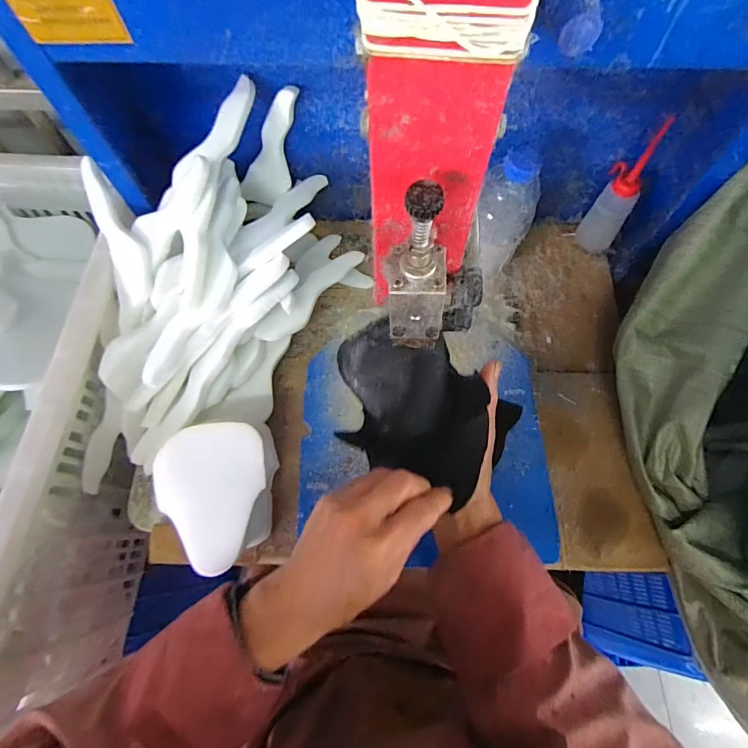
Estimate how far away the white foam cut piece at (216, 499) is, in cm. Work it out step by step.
Edge pixels: (208, 423), (208, 577)
Actual size ≈ 15.4 cm
Size in the image = 577 − 423 = 154 px
Focal length ≈ 430 px
Distance from the camera = focal length × actual size ÷ size in the image = 430 × 15.4 ÷ 154 = 43.0 cm
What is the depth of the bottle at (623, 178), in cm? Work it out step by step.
Edge pixels: (670, 116), (589, 253)
Actual size ≈ 21.1 cm
Size in the image = √((670 − 589)² + (253 − 116)²) = 159 px
Distance from the camera = focal length × actual size ÷ size in the image = 430 × 21.1 ÷ 159 = 57.1 cm
